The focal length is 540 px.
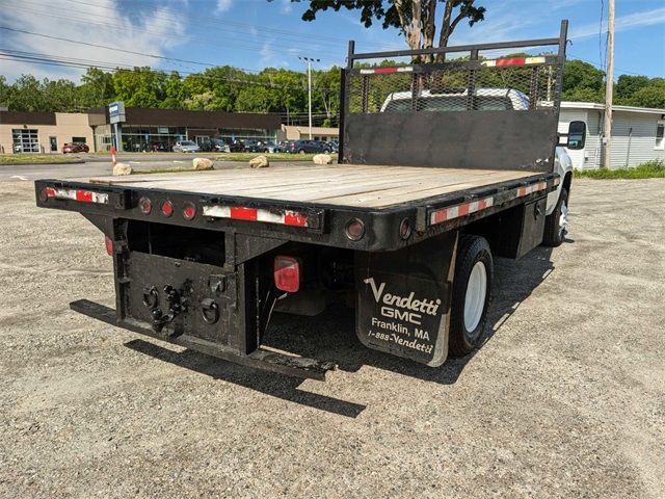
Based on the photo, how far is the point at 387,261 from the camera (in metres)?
3.45

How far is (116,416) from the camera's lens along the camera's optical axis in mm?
3258

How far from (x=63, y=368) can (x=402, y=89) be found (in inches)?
200

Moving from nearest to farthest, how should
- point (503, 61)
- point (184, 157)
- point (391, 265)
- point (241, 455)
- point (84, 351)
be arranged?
point (241, 455), point (391, 265), point (84, 351), point (503, 61), point (184, 157)

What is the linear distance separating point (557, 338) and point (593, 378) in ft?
2.65

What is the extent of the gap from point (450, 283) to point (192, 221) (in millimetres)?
1617

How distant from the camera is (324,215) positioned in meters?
2.62

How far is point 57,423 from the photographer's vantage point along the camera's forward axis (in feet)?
10.4

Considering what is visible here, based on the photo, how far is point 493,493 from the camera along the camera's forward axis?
259 centimetres

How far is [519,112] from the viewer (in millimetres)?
5898

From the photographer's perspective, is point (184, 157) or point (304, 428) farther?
point (184, 157)

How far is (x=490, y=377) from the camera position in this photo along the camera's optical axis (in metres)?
3.86

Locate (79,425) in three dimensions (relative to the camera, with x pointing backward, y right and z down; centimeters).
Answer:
(-315, -148, 103)

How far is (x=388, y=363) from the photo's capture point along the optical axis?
13.5 ft

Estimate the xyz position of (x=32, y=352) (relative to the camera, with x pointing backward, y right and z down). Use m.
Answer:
(-4.16, -2.32, 0.80)

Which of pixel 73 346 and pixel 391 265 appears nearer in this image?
pixel 391 265

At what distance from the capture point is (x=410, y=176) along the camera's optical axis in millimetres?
4980

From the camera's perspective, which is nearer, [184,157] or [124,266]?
[124,266]

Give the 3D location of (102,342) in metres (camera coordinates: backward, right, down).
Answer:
(-4.40, -1.89, 0.76)

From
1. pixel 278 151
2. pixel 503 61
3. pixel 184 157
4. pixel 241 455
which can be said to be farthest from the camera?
pixel 278 151

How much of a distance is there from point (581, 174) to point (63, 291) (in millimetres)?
23025

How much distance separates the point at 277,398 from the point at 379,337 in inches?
30.8

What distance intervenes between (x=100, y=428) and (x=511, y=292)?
14.8 feet
